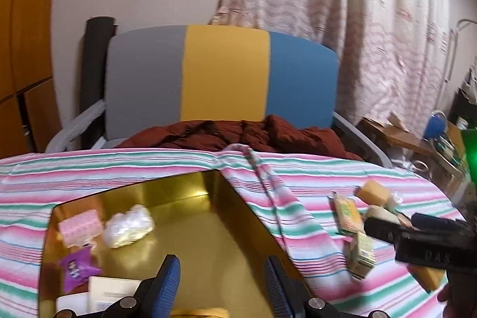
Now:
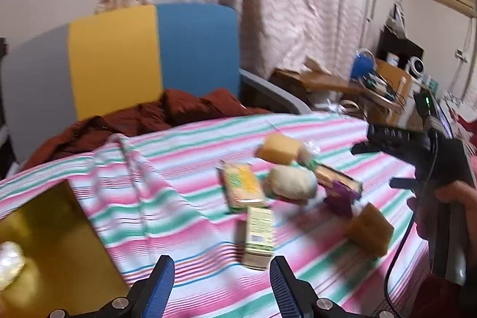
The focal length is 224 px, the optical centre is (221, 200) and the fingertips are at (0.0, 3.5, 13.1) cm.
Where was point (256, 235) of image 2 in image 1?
[364, 251]
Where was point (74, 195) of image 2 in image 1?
[231, 186]
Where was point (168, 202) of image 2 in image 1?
[298, 214]
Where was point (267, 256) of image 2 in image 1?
[370, 267]
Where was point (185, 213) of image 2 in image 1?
[311, 224]
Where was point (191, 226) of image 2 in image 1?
[315, 236]
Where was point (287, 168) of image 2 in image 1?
[380, 209]
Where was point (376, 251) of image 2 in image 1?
[431, 287]
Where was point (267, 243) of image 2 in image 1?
[371, 258]
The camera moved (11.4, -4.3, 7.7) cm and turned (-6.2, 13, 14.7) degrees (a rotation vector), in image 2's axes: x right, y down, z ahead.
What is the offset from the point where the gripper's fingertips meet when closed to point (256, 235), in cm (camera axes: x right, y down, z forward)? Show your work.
Match in image 1: (364, 251)
Lens distortion: too large to triangulate
Estimated depth: about 24.5 cm
Right of the camera = (x - centre x) * depth / focal length = (256 - 221) * 24.5 / 224 = 3.8 cm
Down from the camera = (y - centre y) * depth / focal length = (235 - 200) * 24.5 / 224 = 3.8 cm
From the fingertips = (right, down, depth) - fingertips = (3.8, 3.8, 24.5) - (0.0, 3.5, 13.1) = (3.8, 0.3, 11.4) cm
Would the fingertips close on that exact spot? no
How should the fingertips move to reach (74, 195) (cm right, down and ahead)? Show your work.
Match in image 1: (231, 186)
Lens distortion: too large to triangulate
Estimated depth: about 25.2 cm
Right of the camera: about -19.6 cm
Down from the camera: about -0.6 cm
From the fingertips = (right, down, depth) - fingertips = (-19.6, -0.6, 25.2) - (0.0, 3.5, 13.1) = (-19.6, -4.1, 12.1) cm
Would the fingertips close on that exact spot? no
